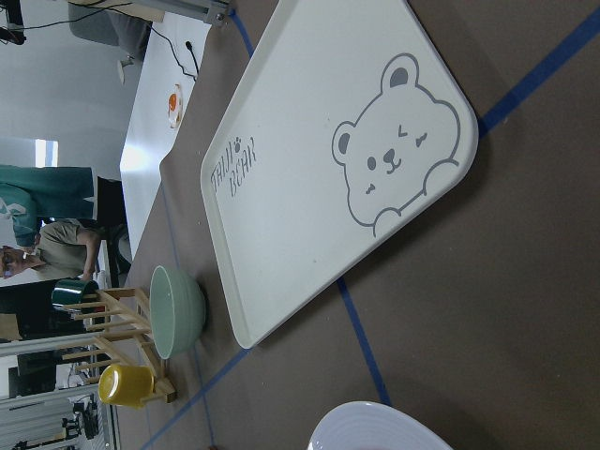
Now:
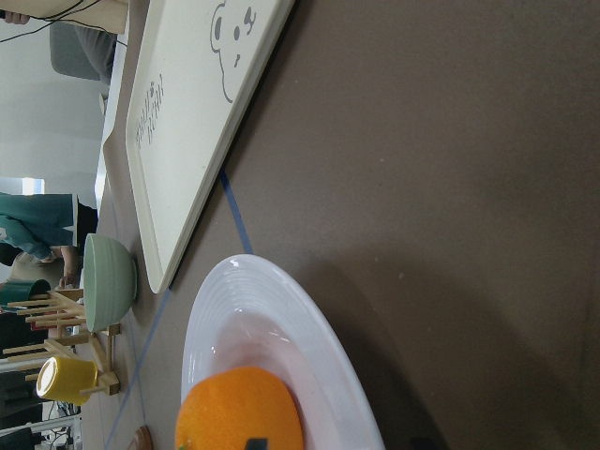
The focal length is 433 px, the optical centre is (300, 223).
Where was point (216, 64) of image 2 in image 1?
[338, 175]
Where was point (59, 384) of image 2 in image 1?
[121, 392]
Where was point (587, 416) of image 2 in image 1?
out of view
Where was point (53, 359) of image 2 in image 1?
[114, 368]
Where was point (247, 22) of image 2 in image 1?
[387, 161]
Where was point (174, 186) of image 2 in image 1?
[269, 255]
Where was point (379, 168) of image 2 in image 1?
[549, 379]
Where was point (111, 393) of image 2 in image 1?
[168, 401]
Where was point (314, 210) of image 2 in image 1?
[464, 373]
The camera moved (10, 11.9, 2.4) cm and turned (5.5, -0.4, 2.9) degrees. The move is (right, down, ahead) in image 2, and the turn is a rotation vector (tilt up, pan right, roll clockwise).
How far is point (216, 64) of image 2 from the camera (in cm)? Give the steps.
In image 1: (338, 175)
Lens distortion: small
Corrected for the turn = (338, 175) rotated by (-5.5, 0.4, -2.9) degrees = (339, 215)
Shift in y = 215 − 64 = 151 px
Pixels from centre = 215 − 223 = -8 px
Depth = (focal length × move down − pixels from centre × move ahead) / shift = (433 × 11.9 − (-8) × 2.4) / 151 = (5152.7 − (-19.2)) / 151 = 5171.9 / 151 = 34.3 cm
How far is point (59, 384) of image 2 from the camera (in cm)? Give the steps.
In image 1: (121, 392)
Lens distortion: small
Corrected for the turn = (121, 392) rotated by (-5.5, 0.4, -2.9) degrees = (127, 451)
Shift in x = 127 − 59 = 68 px
Pixels from centre = 127 − 300 = -173 px
Depth = (focal length × move right − pixels from centre × move ahead) / shift = (433 × 10 − (-173) × 2.4) / 68 = (4330 − (-415.2)) / 68 = 4745.2 / 68 = 69.8 cm
